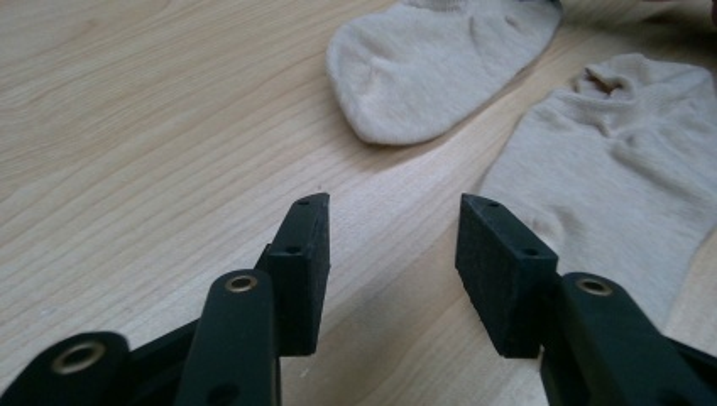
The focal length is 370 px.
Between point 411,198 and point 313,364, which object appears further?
point 411,198

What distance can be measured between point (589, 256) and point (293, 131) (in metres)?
0.133

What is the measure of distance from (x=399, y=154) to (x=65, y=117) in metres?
0.153

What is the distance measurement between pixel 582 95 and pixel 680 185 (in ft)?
0.203

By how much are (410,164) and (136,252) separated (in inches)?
4.45

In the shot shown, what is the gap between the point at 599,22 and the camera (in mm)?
226

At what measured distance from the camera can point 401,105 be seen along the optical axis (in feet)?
0.589

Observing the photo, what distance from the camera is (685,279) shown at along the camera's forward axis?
0.457 ft

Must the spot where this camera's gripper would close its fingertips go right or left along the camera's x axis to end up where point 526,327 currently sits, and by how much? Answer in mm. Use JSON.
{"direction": "right", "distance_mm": 25}

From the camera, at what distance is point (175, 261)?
5.23 inches

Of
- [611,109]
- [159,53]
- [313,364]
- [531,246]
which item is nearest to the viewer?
[531,246]

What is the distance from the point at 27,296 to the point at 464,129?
0.182m

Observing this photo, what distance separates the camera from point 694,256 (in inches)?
5.69

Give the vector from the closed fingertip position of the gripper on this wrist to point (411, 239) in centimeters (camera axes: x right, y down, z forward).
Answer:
(1.1, 0.6, 2.9)

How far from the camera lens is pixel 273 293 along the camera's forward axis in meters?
0.068

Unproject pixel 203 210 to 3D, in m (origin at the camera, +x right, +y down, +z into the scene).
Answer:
(-0.061, 0.003, 0.144)

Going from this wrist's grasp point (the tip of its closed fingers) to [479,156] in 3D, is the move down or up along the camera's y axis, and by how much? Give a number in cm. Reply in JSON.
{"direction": "up", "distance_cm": 2.9}

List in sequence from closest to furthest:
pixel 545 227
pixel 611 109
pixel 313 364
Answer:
pixel 313 364
pixel 545 227
pixel 611 109

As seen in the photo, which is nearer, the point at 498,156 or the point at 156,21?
the point at 498,156

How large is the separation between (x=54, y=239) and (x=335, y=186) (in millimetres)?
106

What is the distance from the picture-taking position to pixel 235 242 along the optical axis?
138 millimetres

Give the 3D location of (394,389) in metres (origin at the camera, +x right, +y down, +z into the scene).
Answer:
(0.011, 0.058, 0.115)

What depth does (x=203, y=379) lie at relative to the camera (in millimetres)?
48

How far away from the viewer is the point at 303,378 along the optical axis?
0.377 feet

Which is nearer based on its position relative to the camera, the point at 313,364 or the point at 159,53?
the point at 313,364

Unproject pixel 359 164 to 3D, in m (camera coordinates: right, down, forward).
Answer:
(0.000, -0.017, 0.160)

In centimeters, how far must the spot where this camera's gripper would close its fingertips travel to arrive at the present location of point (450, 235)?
4.0
